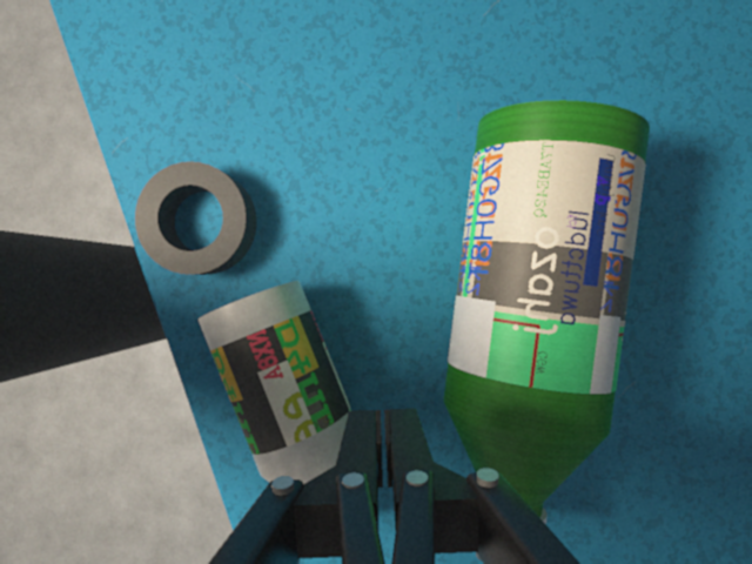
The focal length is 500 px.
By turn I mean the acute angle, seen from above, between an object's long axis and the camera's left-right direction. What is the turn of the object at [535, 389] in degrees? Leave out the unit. 83
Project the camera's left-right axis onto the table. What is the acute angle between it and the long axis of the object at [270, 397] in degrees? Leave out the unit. 68
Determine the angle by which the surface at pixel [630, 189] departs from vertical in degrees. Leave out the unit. 50
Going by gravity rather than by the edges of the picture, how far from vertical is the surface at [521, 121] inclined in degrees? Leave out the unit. 50
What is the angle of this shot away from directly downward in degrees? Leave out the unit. 3
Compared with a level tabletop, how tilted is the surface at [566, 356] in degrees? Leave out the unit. 7
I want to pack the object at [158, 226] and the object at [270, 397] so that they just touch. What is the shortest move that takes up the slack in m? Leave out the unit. 0.02
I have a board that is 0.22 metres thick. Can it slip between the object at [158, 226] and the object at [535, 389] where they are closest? No
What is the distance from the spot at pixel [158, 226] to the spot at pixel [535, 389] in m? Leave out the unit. 0.18
